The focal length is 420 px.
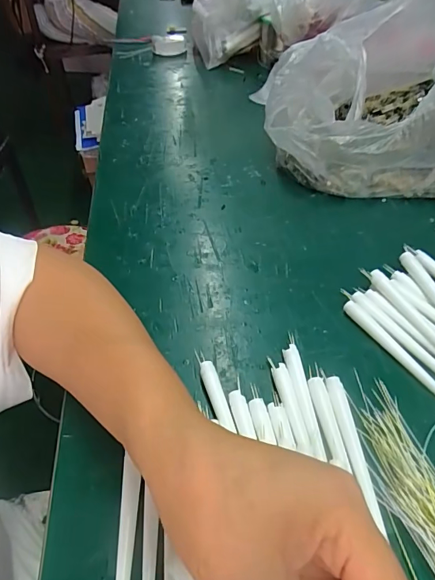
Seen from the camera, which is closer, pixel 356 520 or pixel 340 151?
pixel 356 520

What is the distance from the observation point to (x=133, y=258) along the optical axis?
1.308ft

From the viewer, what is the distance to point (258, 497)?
145 millimetres

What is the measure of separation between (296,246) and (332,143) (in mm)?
103

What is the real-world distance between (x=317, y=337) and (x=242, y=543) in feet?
0.69

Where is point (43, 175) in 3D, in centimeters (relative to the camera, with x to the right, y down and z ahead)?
(-77.1, -50.3, 180.9)

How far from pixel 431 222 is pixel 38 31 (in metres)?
2.22

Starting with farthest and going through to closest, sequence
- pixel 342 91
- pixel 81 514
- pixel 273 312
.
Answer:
pixel 342 91
pixel 273 312
pixel 81 514

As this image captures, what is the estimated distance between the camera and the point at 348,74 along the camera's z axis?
0.50 metres

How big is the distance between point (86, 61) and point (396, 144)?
191.0 cm

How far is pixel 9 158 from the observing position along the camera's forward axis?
1778mm

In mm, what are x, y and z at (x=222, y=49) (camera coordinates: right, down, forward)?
(6, -412, 721)

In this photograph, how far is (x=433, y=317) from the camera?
0.34 m

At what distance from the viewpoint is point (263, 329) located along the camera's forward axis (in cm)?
33.7

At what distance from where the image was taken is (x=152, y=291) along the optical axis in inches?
14.46

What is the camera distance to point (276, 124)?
44.0 cm

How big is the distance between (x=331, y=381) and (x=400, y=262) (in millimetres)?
143

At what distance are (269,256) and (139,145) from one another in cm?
26.0

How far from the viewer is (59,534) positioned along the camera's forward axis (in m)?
0.23

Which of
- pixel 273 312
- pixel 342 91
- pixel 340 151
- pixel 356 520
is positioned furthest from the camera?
pixel 342 91

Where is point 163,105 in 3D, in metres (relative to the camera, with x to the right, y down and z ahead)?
(-0.084, -0.282, 0.636)

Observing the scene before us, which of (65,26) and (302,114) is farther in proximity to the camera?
(65,26)
